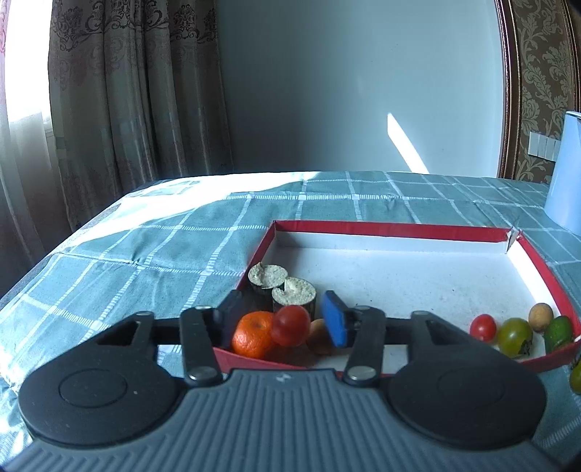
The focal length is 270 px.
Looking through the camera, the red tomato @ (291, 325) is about 0.17 meters away.
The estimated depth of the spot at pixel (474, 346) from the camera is 0.06 meters.
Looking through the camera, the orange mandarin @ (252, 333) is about 0.17 meters away.
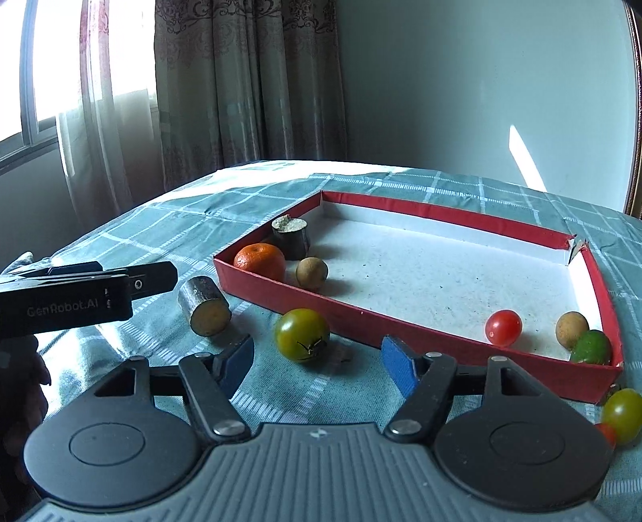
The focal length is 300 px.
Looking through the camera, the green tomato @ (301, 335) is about 0.17 meters away.
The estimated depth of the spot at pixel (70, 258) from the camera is 0.34 meters.
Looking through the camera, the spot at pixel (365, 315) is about 0.17 meters away.
